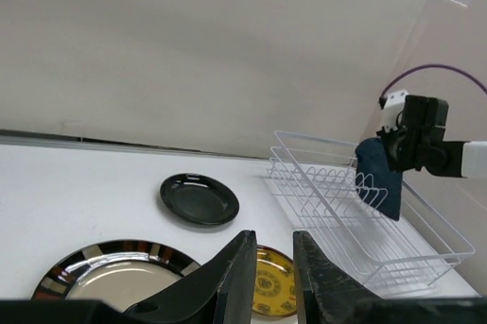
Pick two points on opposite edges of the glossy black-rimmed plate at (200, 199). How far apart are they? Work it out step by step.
True span ≈ 14.8 cm
Edges: (161, 186), (238, 212)
Span in the image = √((238 - 161)² + (212 - 186)²) = 81 px
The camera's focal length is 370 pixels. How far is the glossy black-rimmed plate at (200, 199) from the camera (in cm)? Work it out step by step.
Depth = focal length · true span / span in the image = 370 · 14.8 / 81 = 67.6 cm
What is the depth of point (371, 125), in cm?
113.6
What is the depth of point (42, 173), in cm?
60.4
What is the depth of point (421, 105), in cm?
61.5
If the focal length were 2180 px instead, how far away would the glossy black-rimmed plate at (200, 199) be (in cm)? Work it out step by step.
Depth = focal length · true span / span in the image = 2180 · 14.8 / 81 = 398.3 cm
